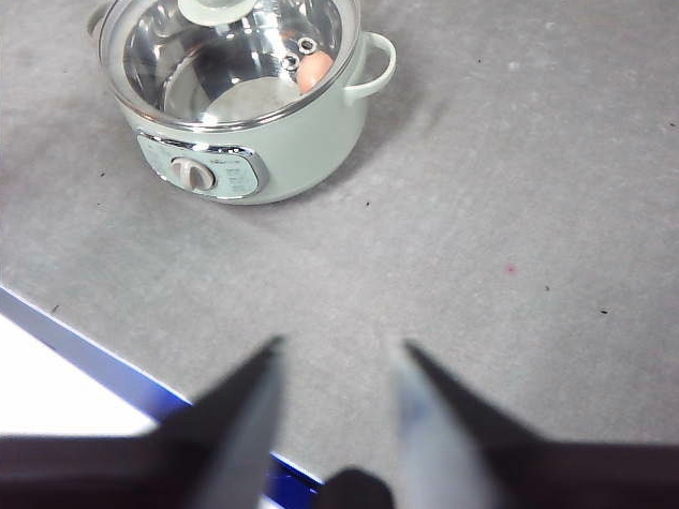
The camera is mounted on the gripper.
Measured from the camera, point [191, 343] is 45.8 cm away.
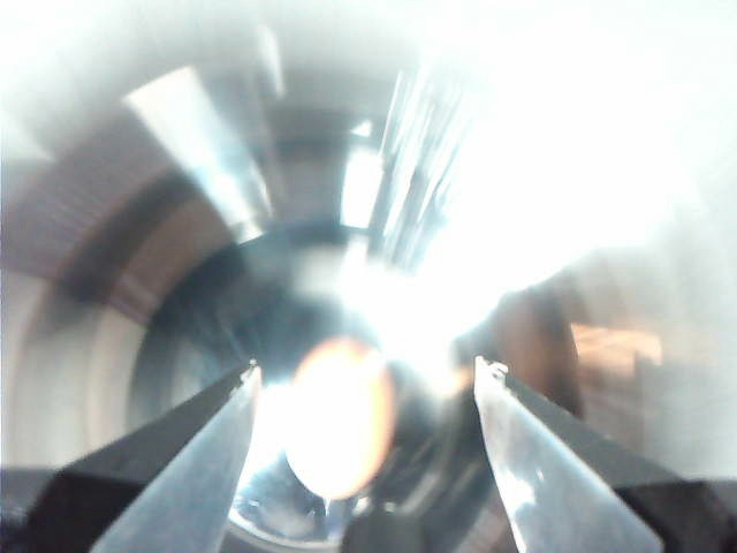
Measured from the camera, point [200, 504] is 9.0 cm away.
